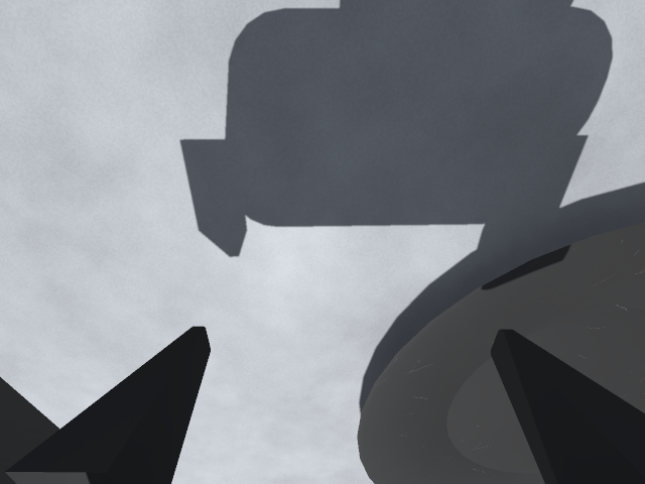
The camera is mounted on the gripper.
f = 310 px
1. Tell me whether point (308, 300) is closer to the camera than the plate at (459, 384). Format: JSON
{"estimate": true}
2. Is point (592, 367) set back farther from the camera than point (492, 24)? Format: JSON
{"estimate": true}
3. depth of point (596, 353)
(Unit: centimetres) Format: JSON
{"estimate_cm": 16}
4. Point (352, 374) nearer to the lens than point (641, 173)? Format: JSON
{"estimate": false}
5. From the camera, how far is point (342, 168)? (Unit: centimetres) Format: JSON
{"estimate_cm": 12}
